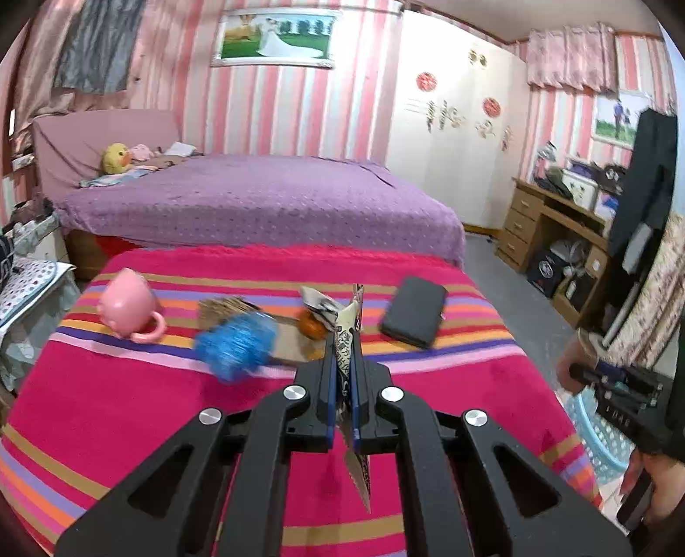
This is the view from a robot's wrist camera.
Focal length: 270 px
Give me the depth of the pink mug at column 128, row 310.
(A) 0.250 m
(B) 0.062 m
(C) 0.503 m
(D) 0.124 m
(A) 0.250 m
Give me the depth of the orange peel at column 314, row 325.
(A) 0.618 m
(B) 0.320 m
(B) 0.320 m
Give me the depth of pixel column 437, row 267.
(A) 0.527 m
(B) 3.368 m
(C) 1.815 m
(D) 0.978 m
(A) 0.527 m
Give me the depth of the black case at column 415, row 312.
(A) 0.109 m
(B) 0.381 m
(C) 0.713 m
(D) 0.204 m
(B) 0.381 m
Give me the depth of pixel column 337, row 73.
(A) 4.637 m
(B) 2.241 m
(B) 2.241 m
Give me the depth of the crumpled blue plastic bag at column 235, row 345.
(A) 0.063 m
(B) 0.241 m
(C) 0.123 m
(B) 0.241 m
